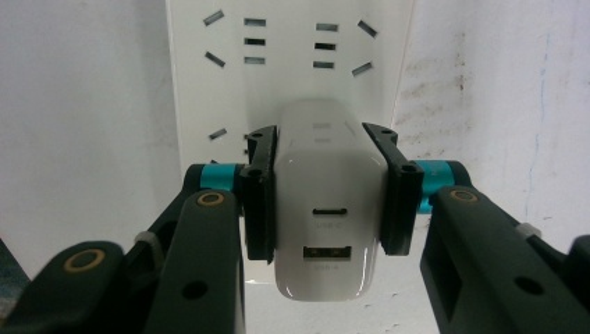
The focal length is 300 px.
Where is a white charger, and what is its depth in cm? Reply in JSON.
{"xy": [330, 164], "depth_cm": 8.0}
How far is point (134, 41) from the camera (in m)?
0.13
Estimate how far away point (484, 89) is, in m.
0.14
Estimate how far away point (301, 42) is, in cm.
10.8
